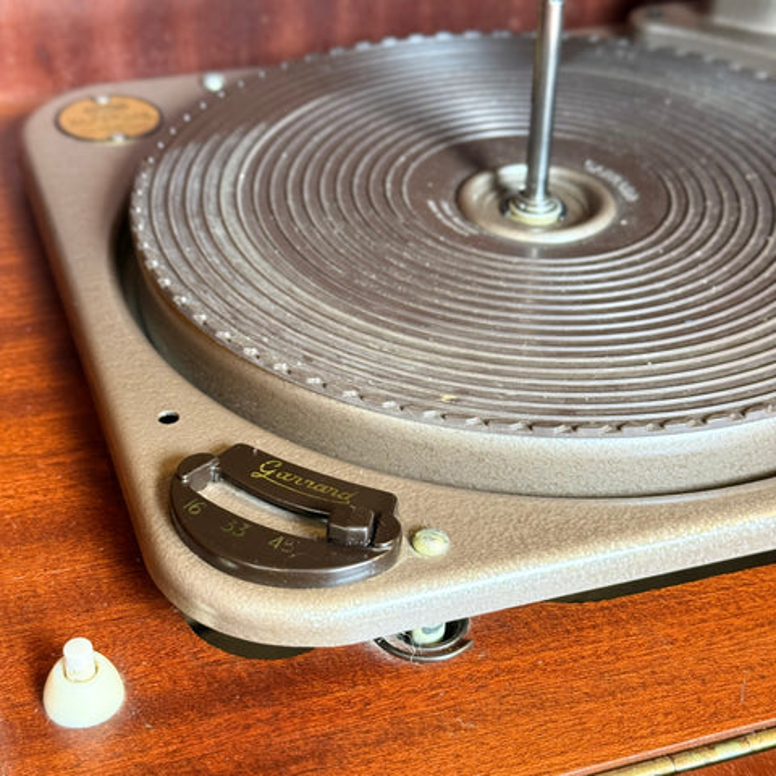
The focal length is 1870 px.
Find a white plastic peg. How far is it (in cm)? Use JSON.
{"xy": [83, 687], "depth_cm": 53.8}
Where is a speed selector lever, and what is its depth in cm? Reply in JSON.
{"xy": [278, 548], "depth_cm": 55.0}
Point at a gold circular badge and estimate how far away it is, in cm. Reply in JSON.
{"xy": [109, 118], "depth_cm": 79.5}
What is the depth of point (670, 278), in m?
0.660
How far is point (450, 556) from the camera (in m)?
0.559
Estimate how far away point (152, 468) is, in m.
0.588
